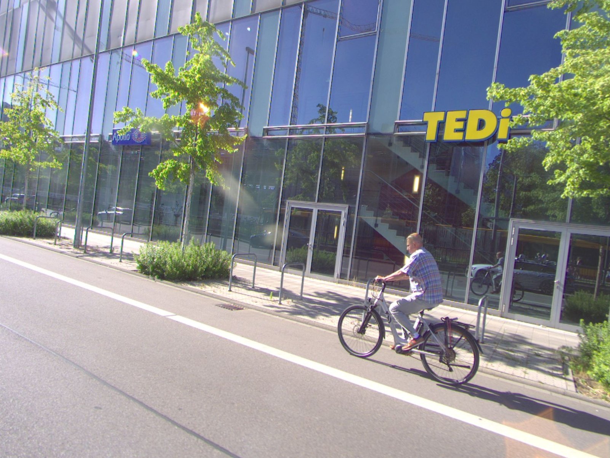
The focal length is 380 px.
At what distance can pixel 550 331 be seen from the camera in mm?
8256

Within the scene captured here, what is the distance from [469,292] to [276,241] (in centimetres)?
652

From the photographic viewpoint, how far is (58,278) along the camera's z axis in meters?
8.05

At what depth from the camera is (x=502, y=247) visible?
9.32m

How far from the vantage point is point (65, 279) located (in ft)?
26.6

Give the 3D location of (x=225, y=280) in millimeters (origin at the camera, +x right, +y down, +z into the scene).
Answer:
(-2184, 1365, 10467)

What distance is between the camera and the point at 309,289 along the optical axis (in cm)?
1029

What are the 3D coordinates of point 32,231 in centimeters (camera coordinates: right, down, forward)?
(-1090, 8, 1549)

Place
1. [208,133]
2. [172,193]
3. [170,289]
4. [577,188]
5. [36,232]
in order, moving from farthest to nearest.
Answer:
[172,193], [36,232], [208,133], [170,289], [577,188]

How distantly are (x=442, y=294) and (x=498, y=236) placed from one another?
5.91 meters

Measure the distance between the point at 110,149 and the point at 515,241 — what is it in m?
18.7

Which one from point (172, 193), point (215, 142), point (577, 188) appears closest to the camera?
point (577, 188)

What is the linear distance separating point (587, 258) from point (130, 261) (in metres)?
12.4

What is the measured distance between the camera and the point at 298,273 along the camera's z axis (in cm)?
1270

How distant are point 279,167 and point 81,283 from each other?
874 centimetres

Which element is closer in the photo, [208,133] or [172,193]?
[208,133]

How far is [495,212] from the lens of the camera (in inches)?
375

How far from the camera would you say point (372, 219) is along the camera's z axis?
1200 cm

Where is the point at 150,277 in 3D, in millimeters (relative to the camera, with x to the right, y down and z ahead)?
(-3939, 1189, 9761)

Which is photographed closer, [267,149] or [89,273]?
[89,273]

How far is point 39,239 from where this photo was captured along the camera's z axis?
1516 cm

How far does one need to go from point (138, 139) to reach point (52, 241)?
562 cm

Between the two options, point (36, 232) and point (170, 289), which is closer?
point (170, 289)
